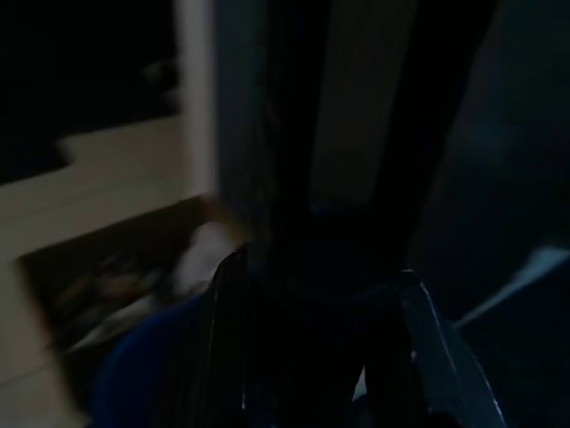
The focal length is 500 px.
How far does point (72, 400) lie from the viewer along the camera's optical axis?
87.4cm

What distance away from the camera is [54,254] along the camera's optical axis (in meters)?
1.002

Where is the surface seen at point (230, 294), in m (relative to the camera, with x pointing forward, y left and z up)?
(0.076, 0.008, -0.012)

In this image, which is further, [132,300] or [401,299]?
[132,300]

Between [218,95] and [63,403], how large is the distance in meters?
0.662

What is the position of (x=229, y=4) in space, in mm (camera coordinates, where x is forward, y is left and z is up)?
(907, 106, 399)

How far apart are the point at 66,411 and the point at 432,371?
992 millimetres

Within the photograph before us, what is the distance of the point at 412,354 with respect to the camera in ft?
0.233

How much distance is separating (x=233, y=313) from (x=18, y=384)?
1047mm

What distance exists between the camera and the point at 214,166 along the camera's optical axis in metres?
1.118

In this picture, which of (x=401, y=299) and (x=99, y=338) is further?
(x=99, y=338)

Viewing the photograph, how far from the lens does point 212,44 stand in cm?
93.9

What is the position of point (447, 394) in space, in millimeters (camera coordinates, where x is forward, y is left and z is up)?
(68, -22, -24)

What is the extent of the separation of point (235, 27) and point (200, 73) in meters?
0.125

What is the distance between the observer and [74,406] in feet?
2.911

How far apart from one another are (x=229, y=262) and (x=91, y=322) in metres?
0.982

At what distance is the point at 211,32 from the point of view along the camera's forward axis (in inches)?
36.42

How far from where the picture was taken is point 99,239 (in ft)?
3.452

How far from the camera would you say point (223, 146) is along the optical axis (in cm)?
109.2
